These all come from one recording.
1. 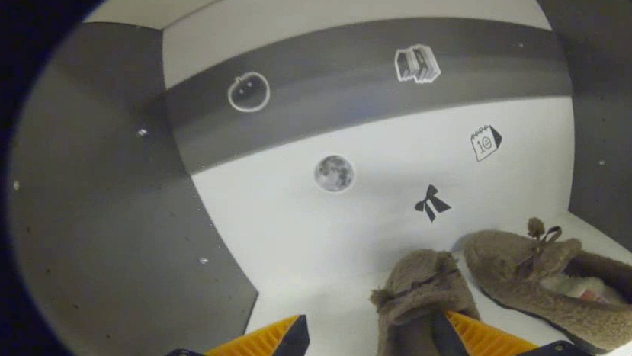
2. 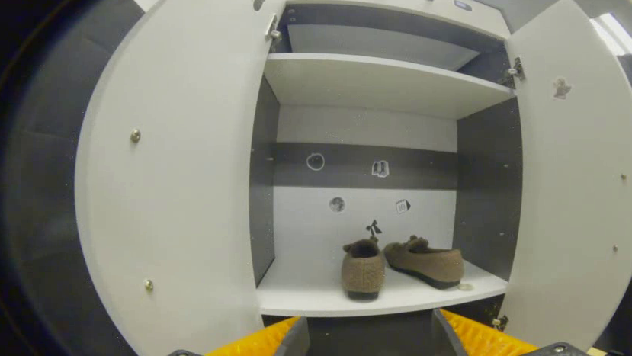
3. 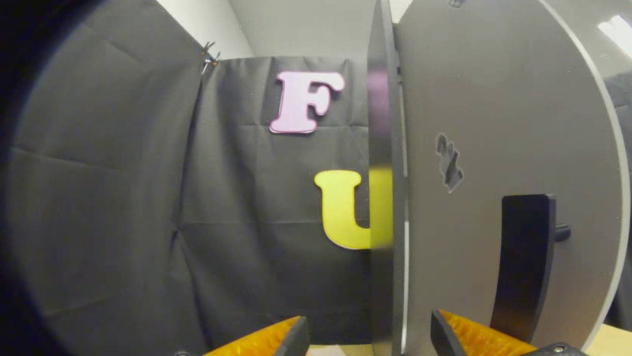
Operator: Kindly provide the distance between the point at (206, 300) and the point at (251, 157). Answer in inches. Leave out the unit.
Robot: 29.1
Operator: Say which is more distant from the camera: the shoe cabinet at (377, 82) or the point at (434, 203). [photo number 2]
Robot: point at (434, 203)
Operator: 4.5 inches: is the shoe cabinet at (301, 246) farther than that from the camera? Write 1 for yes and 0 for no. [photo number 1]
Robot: 1
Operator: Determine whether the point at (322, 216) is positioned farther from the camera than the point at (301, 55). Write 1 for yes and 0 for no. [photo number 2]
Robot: 1
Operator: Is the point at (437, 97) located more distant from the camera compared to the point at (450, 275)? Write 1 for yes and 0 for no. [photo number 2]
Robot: 1
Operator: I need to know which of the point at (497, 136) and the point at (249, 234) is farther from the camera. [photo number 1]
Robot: point at (249, 234)
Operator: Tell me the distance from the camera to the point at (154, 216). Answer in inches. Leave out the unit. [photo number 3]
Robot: 29.4
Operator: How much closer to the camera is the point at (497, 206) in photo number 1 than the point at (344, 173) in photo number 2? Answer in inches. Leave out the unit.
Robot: 14.8
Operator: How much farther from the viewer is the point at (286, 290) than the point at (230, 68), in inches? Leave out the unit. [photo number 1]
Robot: 3.5
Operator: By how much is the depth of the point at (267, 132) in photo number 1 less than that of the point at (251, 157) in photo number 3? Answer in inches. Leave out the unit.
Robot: 31.2
